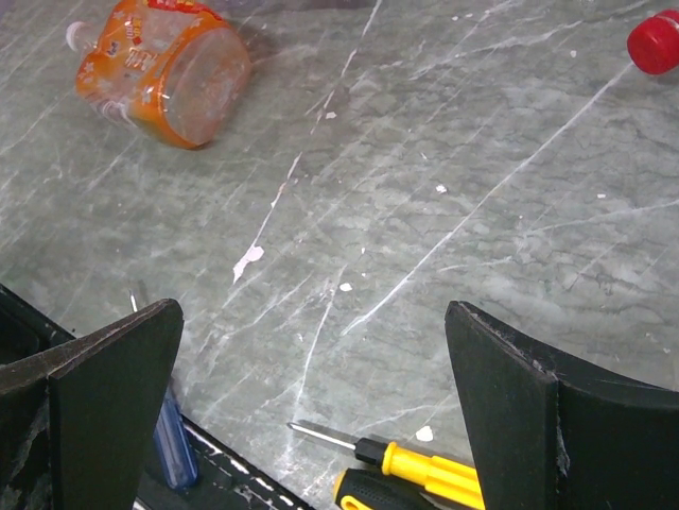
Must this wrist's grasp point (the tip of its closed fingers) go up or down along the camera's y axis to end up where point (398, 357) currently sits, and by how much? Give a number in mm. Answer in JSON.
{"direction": "down", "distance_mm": 47}

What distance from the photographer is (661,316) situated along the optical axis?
0.257 metres

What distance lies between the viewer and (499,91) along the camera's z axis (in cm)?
32.8

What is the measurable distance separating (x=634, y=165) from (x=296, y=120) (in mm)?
243

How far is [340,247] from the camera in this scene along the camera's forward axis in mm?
331

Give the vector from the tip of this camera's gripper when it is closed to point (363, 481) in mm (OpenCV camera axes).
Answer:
(22, 109, 109)

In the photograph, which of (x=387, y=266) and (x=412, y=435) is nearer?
(x=412, y=435)

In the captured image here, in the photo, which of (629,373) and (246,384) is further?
(246,384)

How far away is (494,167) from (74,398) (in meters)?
0.287

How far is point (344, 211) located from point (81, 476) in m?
0.264

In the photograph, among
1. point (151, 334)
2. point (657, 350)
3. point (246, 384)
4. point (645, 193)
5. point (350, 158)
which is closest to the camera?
point (151, 334)

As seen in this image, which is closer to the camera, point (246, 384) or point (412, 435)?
point (412, 435)

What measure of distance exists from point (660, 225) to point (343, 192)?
20.1 cm

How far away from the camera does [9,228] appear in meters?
0.452

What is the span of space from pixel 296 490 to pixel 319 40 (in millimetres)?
349

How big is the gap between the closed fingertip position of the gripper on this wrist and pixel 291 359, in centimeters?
17.9

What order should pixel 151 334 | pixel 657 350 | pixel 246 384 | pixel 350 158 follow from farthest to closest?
pixel 350 158
pixel 246 384
pixel 657 350
pixel 151 334

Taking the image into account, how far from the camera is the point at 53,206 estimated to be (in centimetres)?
44.1

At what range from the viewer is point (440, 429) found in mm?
275

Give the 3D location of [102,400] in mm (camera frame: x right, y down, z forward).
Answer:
(-52, 32, 99)

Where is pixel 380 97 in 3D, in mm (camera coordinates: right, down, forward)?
(32, -123, 358)

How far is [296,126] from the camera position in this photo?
0.375m

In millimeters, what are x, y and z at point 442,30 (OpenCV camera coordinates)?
(80, -175, 358)

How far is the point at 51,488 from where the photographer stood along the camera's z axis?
0.082 metres

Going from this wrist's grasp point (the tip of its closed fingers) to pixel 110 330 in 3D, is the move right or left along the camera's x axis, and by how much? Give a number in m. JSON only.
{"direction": "left", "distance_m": 0.048}

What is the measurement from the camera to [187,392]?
33.6 cm

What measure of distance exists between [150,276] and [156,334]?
0.881 ft
